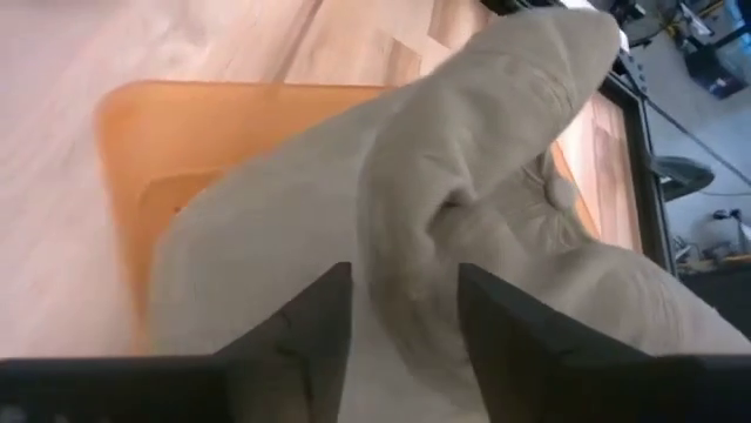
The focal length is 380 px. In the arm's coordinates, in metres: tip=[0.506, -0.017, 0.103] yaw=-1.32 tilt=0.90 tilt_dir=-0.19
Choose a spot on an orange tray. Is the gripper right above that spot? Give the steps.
Orange tray: at (154, 131)
Going straight down, the gripper lands at: (411, 278)
Error right in the image ≈ -0.078 m
Error up in the image ≈ 0.056 m
Image right, in the arm's axes = (cos(yaw), sin(yaw)) = (cos(-1.32), sin(-1.32)) = (0.248, -0.969)
Image up, in the arm's axes = (-sin(yaw), cos(yaw)) = (0.969, 0.248)
Move = error right * image right + error up * image up = -0.078 * (0.248, -0.969) + 0.056 * (0.969, 0.248) = (0.035, 0.089) m
Goal = tip + move = (0.506, -0.017) + (0.035, 0.089) = (0.541, 0.072) m
Distance to move = sqrt(0.035^2 + 0.089^2) = 0.096 m
Lined up (within 0.02 m)? 0.096 >= 0.02, so no
